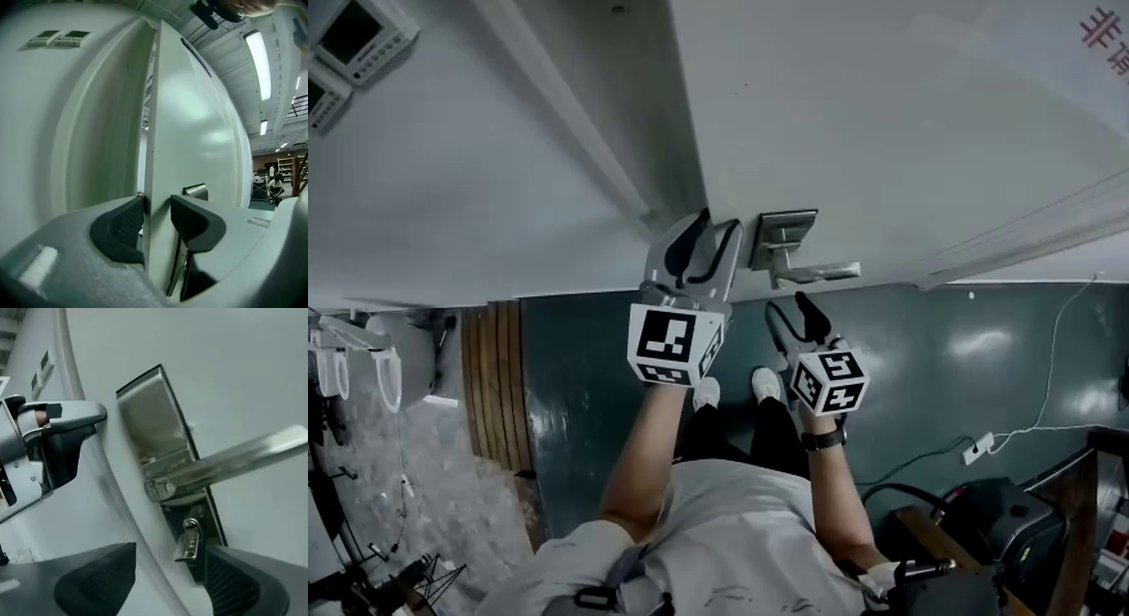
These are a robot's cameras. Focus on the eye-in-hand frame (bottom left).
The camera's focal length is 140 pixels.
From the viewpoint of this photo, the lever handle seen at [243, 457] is 5.3 inches away.
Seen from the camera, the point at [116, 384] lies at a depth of 7.6 inches.
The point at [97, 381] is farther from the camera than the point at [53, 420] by 2.4 inches.
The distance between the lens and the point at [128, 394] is 7.1 inches.
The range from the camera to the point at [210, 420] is 5.8 inches.
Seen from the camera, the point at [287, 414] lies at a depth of 4.3 inches.
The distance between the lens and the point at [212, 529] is 6.1 inches.
